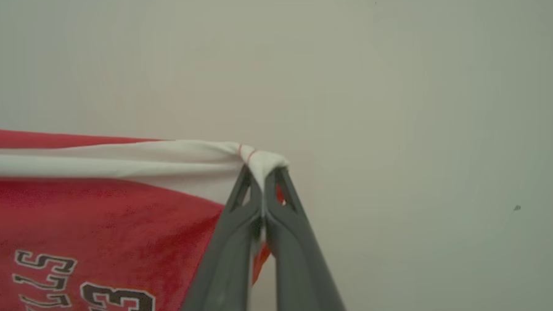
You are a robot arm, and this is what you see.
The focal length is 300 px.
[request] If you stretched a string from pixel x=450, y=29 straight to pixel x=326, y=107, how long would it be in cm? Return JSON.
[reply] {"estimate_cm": 13.0}
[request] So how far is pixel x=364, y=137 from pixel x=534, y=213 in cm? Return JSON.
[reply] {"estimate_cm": 18.3}
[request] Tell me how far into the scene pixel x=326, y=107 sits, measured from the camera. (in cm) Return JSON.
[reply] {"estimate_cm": 28.9}
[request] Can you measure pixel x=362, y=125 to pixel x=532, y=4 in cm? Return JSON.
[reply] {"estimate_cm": 20.5}
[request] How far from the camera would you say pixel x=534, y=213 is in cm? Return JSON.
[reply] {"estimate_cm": 28.5}
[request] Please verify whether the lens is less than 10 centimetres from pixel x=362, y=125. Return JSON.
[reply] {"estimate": false}
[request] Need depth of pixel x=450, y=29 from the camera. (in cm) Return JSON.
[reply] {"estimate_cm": 26.7}
